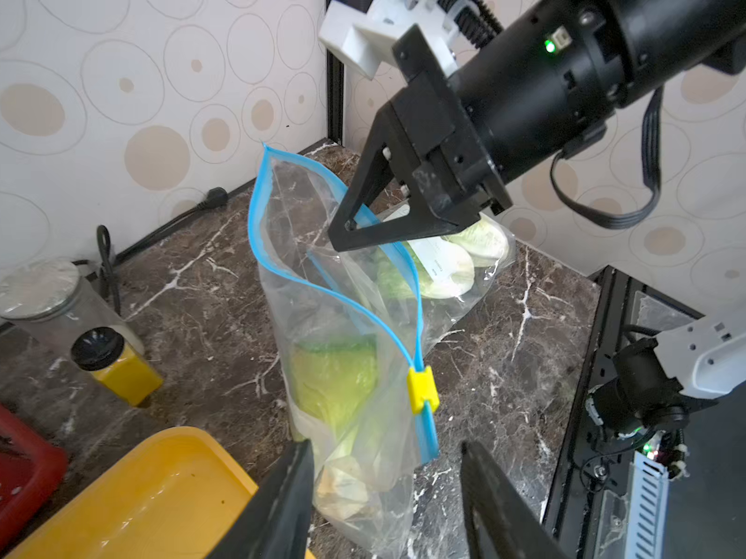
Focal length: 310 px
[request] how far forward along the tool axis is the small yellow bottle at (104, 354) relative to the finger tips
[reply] Approximately 19.8 centimeters
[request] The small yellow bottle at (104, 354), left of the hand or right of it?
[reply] Left
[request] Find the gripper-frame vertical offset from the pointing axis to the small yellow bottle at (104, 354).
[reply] 12.7 centimeters down
